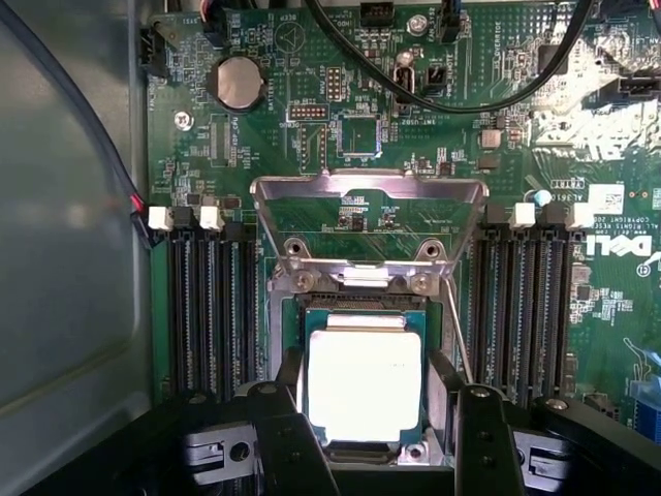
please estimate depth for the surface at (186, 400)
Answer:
The depth is 4.1 inches.
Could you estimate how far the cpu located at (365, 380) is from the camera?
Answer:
I'd say 5.8 inches.
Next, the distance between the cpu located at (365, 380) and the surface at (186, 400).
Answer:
Straight line: 2.6 inches.
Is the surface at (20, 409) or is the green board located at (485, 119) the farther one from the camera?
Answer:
Probably the green board located at (485, 119).
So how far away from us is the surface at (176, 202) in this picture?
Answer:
It's roughly 6.8 inches from the lens.
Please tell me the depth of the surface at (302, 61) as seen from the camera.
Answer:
6.5 inches.
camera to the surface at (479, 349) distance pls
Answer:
About 6.4 inches from the camera.
